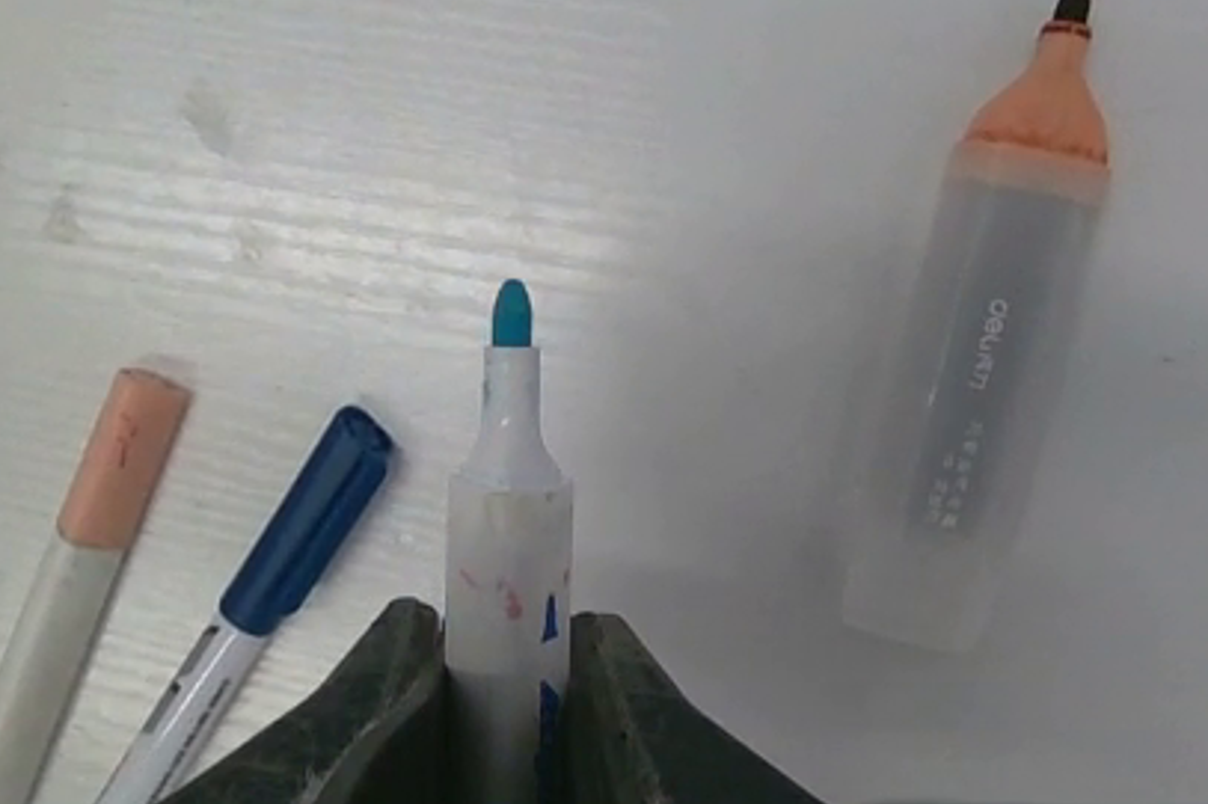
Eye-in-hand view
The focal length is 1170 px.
The blue cap @ x=345, y=464 lies at a distance from the peach-capped pen @ x=123, y=464 of about 4.0 centimetres.
The peach-capped pen @ x=123, y=464 lies at roughly 20.1 centimetres from the camera.
A grasp on the blue cap @ x=345, y=464 requires a jaw opening of about 1.2 centimetres.
